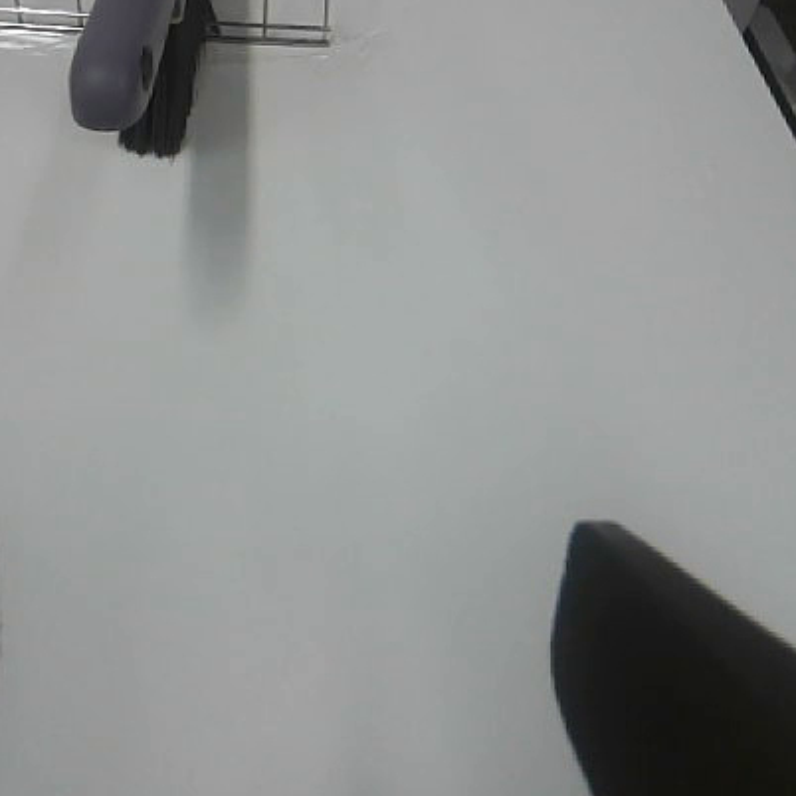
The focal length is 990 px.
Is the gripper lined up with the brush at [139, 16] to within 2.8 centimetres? No.
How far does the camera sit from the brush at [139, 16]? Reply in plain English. The camera depth at the brush at [139, 16] is 37.9 centimetres.
